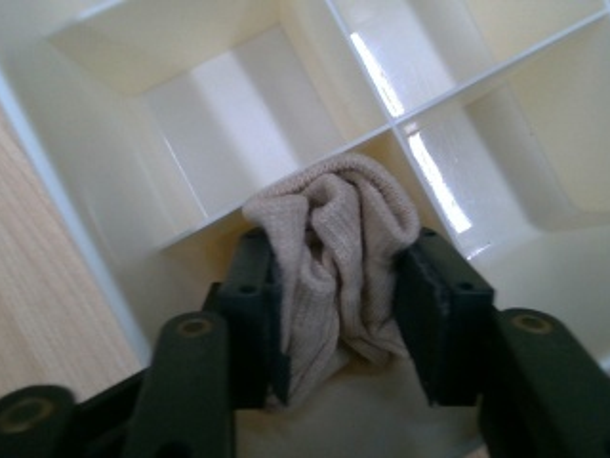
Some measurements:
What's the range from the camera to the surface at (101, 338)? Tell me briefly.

It's roughly 14.5 centimeters from the lens.

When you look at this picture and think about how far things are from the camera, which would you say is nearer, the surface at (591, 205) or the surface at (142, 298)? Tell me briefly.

That would be the surface at (142, 298).

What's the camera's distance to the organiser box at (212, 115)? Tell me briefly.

About 14.7 centimeters.

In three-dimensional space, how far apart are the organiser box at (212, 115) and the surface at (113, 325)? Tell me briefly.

~8.3 centimeters

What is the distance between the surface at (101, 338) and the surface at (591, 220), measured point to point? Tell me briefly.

The distance is about 17.5 centimeters.

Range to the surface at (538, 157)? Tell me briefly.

That's 15.1 centimeters.

